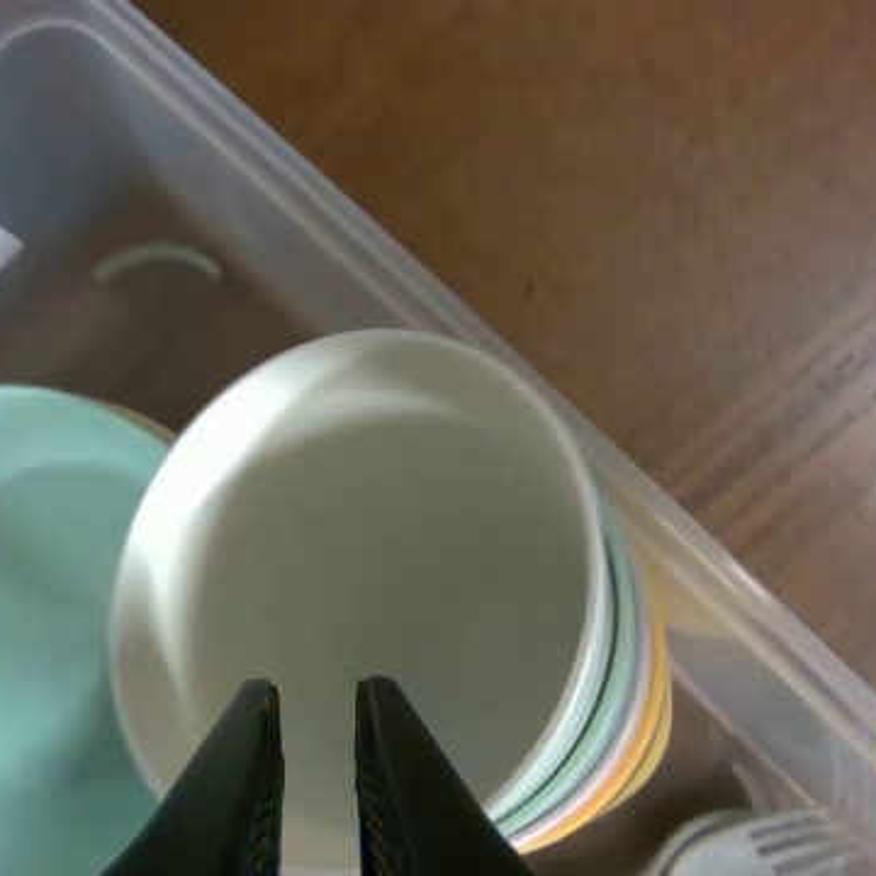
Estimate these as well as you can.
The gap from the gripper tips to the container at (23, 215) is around 6.8 inches.
